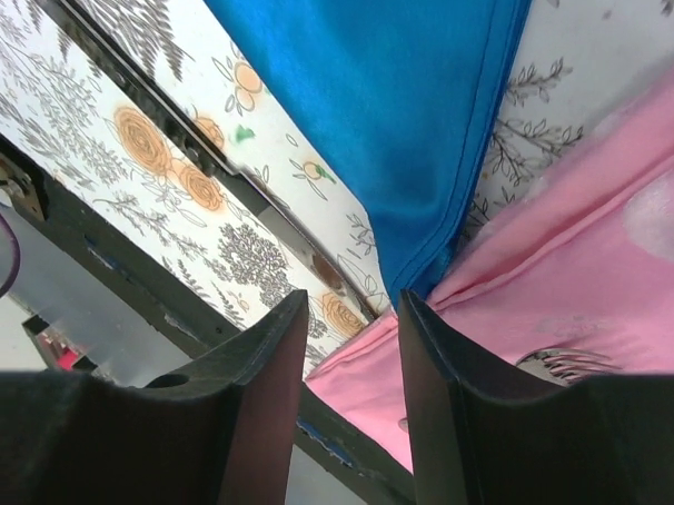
From the fingertips, the distance to the fork seen at x=562, y=366 comes to 3 inches.
Straight-line range from the fingertips to the cloth seen at x=596, y=265: 3 inches.
